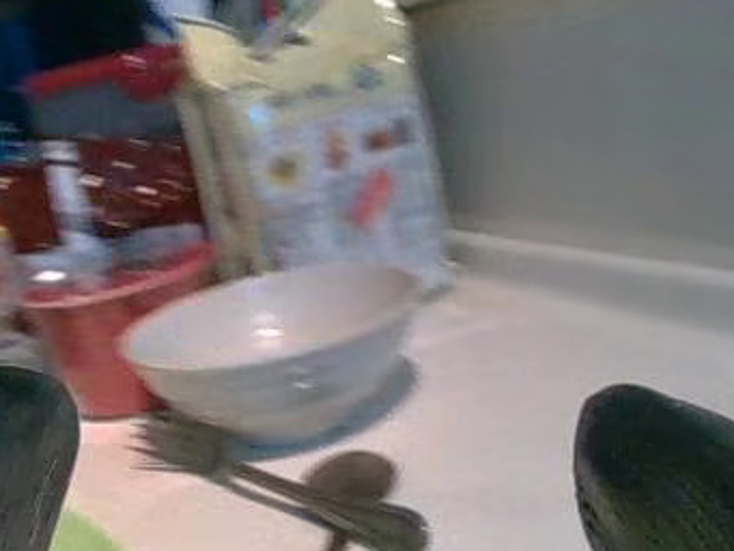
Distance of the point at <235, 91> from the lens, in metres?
roughly 0.53 m
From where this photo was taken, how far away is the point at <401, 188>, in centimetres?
roughly 59 cm
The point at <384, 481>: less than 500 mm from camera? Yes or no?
yes
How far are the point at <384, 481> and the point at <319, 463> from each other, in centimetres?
roughly 4 cm
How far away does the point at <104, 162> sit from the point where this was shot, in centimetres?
roughly 58 cm
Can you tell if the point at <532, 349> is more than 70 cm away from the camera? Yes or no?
no
